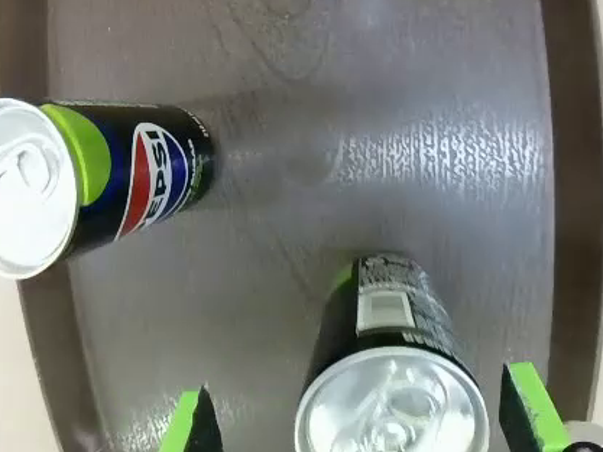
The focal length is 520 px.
How far would I have to move to get from the surface at (469, 181) to the Pepsi can at (81, 181) in a straight line? (in inches) Roughly is fine. Don't use digits. -> seven inches
Give me the depth of the Pepsi can at (81, 181). (in inches) Roughly is fine. Don't use digits. -> five inches
Estimate the distance that separates the surface at (424, 266) and the surface at (365, 259). (in inches) Roughly is fine. Don't use digits. -> one inch
So which is further, the surface at (126, 277) or the surface at (87, 204)? -> the surface at (126, 277)
How far from the camera would you say the surface at (365, 259) is? (in inches) Roughly is fine. Don't use digits. -> nine inches
How long would a straight line from the surface at (551, 81) to the surface at (87, 204) be? (in inches) Roughly is fine. Don't use digits. -> eight inches
